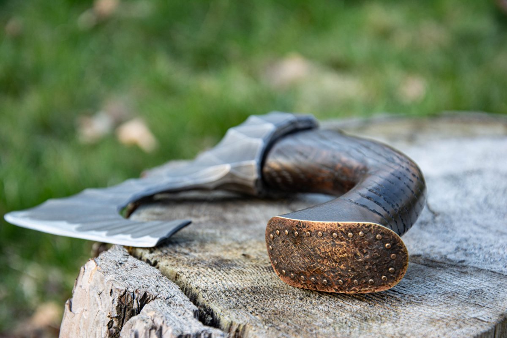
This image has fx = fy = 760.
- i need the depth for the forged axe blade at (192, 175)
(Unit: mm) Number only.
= 378
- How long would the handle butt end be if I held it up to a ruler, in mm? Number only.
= 52
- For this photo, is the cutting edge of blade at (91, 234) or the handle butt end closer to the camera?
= handle butt end
